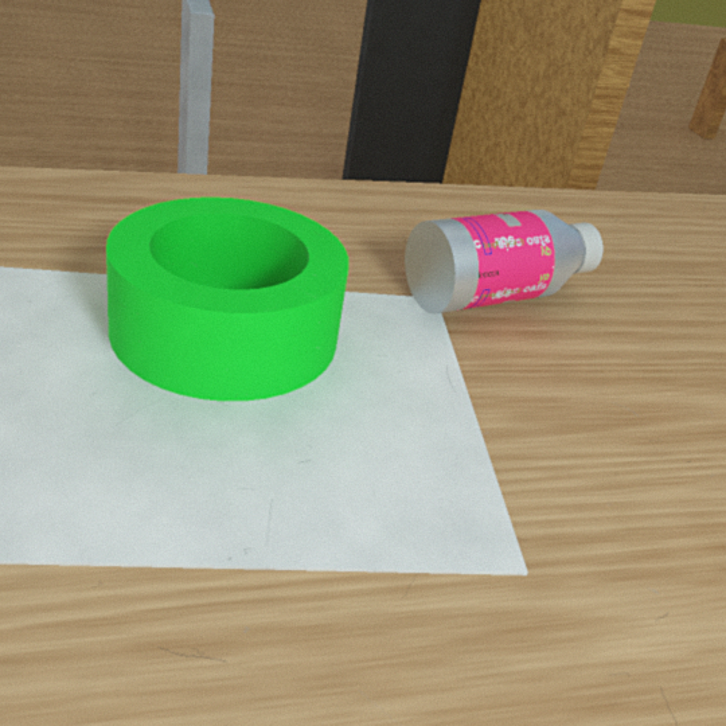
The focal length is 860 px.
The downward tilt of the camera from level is 34 deg.
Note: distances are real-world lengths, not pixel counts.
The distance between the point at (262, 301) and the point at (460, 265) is 124 mm.
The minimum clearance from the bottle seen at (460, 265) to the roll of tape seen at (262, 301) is 58 mm.
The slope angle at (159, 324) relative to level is 90 deg.
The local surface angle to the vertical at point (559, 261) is 19 deg.
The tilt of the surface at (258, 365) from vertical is 0 deg.
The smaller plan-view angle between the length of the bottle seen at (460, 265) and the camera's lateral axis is 27 deg.
